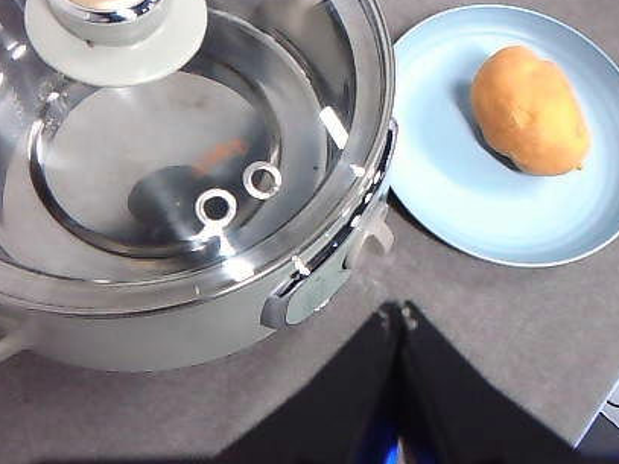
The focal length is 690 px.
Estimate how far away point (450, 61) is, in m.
0.51
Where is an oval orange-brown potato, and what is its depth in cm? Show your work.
Pixel: (523, 99)
Edge pixels: (501, 51), (554, 174)
Size in pixels = sqrt((554 - 501)^2 + (174 - 51)^2) = 134 px
Actual size: about 8.9 cm
Distance from the camera = focal length * actual size / size in pixels = 690 * 8.9 / 134 = 45.8 cm
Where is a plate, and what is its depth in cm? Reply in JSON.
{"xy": [502, 215], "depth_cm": 46.6}
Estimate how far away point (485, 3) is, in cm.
54.2
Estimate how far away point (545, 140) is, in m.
0.44
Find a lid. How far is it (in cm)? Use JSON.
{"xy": [148, 63], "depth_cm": 28.5}
